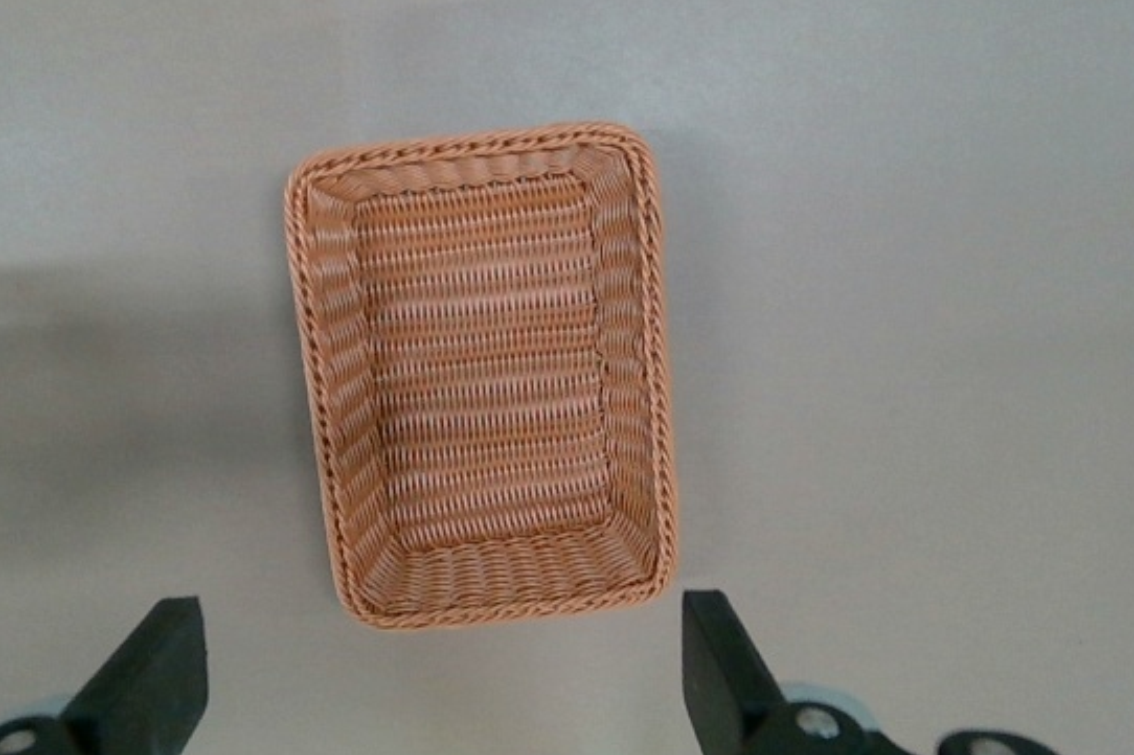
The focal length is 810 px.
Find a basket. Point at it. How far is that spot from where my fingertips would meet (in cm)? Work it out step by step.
Where the fingertips would meet: pixel (445, 607), depth ≈ 16.4 cm
Basket: pixel (478, 272), depth ≈ 59.8 cm
Ahead = object depth - fingertip depth = 59.8 - 16.4 = 43.4 cm
Right of the fingertips ≈ -0.4 cm
Down from the fingertips ≈ -8.9 cm
Total distance = sqrt(ahead^2 + right^2 + down^2) = sqrt(43.4^2 + (-0.4)^2 + (-8.9)^2) = 44.3 cm
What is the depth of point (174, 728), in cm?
13.5
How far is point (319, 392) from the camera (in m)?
0.552
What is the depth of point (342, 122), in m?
0.581
